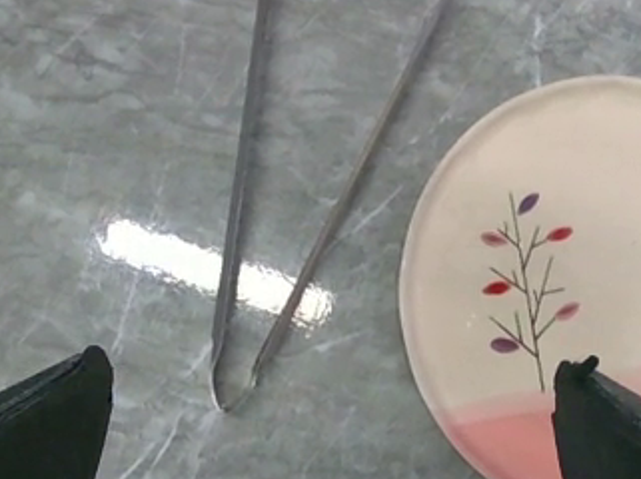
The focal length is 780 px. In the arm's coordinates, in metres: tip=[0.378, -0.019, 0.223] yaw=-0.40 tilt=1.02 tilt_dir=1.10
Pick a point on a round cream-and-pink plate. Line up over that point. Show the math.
Round cream-and-pink plate: pixel (614, 218)
Going straight down, the gripper lands at: (294, 384)
Error right in the image ≈ 0.149 m
Error up in the image ≈ 0.079 m
Image right, in the arm's axes = (cos(yaw), sin(yaw)) = (cos(-0.40), sin(-0.40)) = (0.921, -0.389)
Image up, in the arm's axes = (-sin(yaw), cos(yaw)) = (0.389, 0.921)
Move = error right * image right + error up * image up = 0.149 * (0.921, -0.389) + 0.079 * (0.389, 0.921) = (0.168, 0.015) m
Goal = tip + move = (0.378, -0.019) + (0.168, 0.015) = (0.546, -0.004) m
Length of the move = sqrt(0.168^2 + 0.015^2) = 0.169 m
Lined up already (within 0.02 m)? 0.169 >= 0.02, so no
